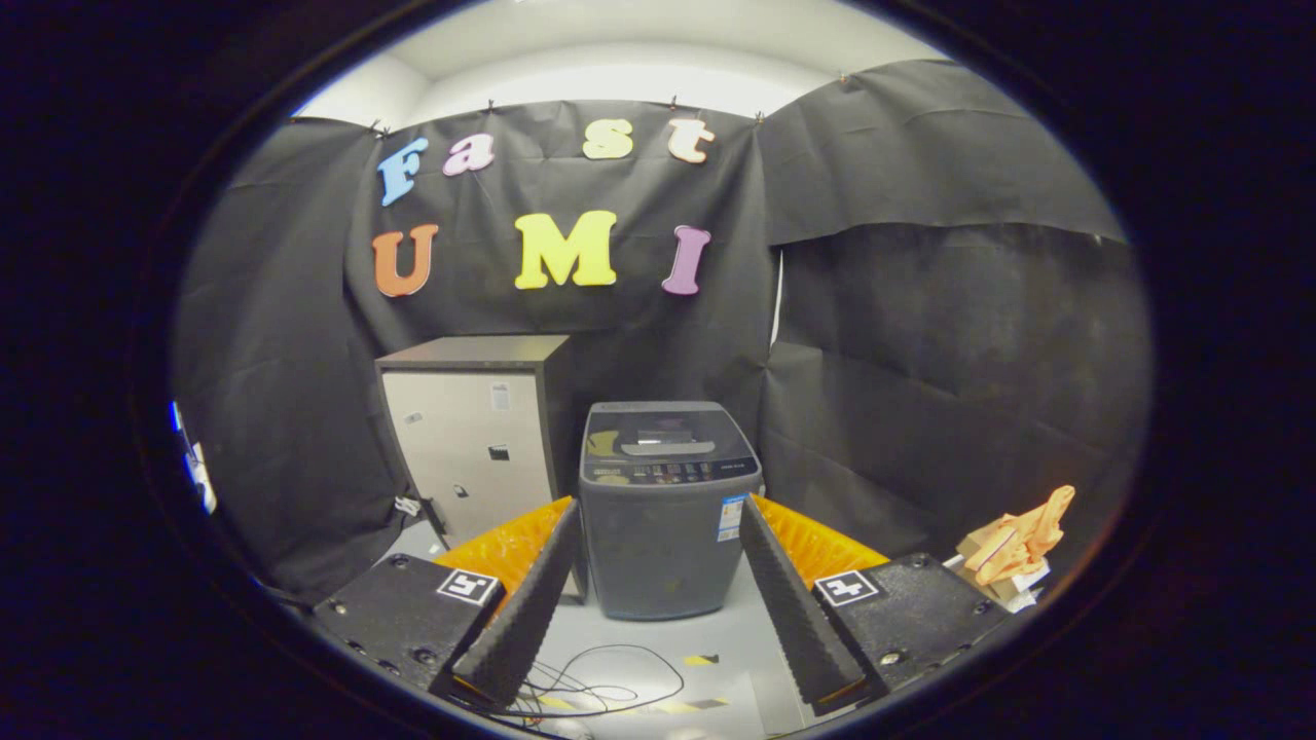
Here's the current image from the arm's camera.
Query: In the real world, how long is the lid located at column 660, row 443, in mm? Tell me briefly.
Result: About 400 millimeters.
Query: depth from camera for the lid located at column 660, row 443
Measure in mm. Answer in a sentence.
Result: The lid located at column 660, row 443 sits about 843 millimeters away.
